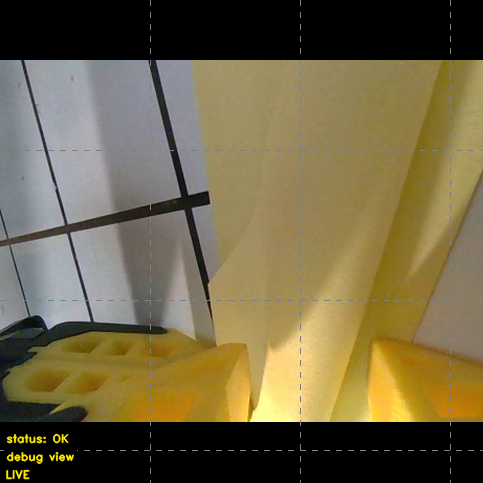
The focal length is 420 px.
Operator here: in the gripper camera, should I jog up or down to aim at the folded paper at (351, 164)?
up
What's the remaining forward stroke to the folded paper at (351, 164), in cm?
0.9 cm
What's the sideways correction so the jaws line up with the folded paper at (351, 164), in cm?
right by 0.8 cm
